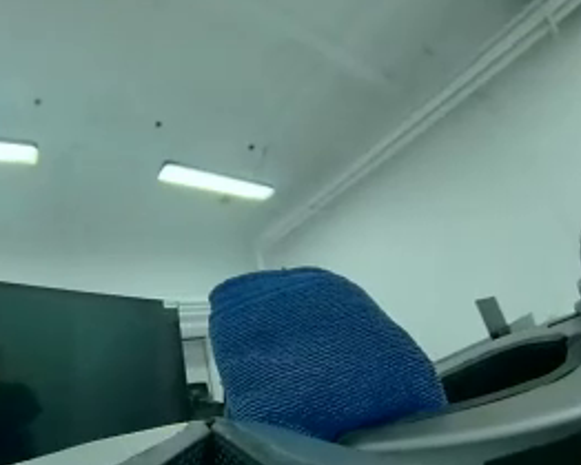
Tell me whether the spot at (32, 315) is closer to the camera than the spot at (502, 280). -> yes
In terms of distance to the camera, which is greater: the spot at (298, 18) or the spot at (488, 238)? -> the spot at (488, 238)
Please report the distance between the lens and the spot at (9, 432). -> 19 centimeters
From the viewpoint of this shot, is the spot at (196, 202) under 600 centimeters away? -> yes
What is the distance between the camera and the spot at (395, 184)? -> 347 centimeters
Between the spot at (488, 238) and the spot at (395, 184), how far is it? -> 105 centimeters
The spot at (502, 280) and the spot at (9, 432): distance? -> 316 centimeters
